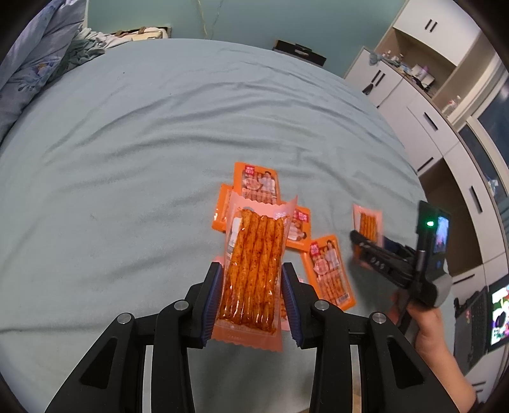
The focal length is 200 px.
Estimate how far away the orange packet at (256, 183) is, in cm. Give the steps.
Physical size: about 6.1 cm
Endpoints: (234, 179), (279, 188)
Size in pixels = sqrt((279 - 234)^2 + (188 - 179)^2) = 46 px
Distance = focal length * physical size / size in pixels = 200 * 6.1 / 46 = 26.5 cm
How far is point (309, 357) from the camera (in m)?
0.18
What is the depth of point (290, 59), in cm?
57.6
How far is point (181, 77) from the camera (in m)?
0.34
